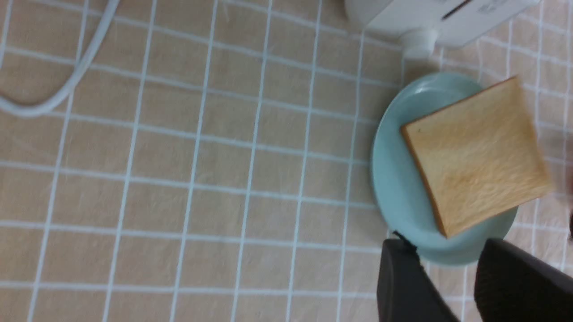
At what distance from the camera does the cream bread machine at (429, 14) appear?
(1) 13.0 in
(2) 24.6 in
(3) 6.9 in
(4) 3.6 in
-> 1
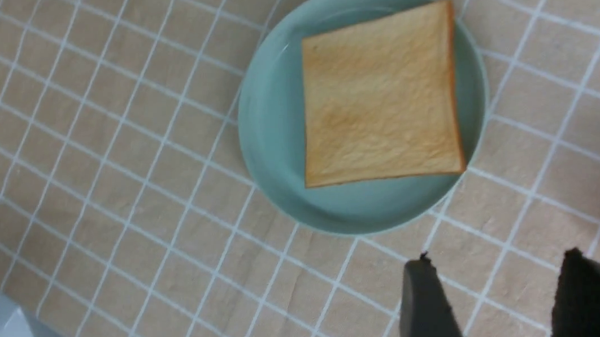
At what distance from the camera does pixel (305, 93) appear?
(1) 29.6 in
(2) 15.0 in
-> 2
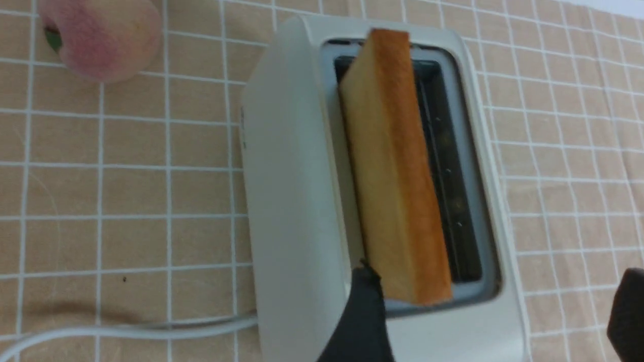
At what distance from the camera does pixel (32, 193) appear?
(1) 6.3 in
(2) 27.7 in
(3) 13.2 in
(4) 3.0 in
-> 3
